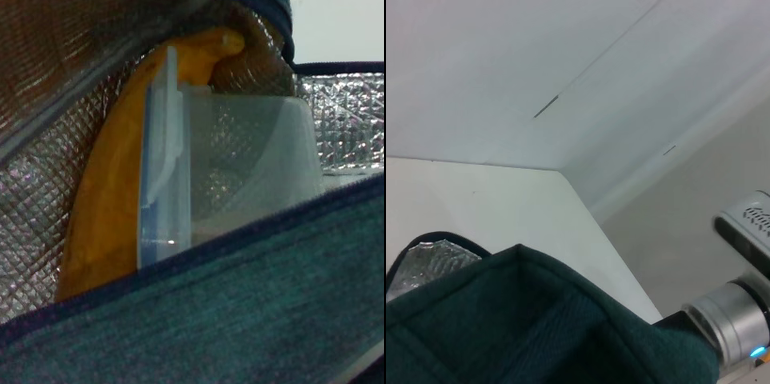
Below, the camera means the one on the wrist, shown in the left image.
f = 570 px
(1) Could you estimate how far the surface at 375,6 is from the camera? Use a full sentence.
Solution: The surface at 375,6 lies at roughly 41.4 centimeters from the camera.
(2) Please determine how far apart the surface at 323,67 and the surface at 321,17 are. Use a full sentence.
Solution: The 3D distance between the surface at 323,67 and the surface at 321,17 comes to 20.9 centimeters.
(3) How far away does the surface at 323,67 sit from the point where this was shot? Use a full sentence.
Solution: The depth of the surface at 323,67 is 23.4 centimeters.
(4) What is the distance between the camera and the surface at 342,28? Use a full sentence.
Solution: The distance from the camera to the surface at 342,28 is 41.1 centimeters.
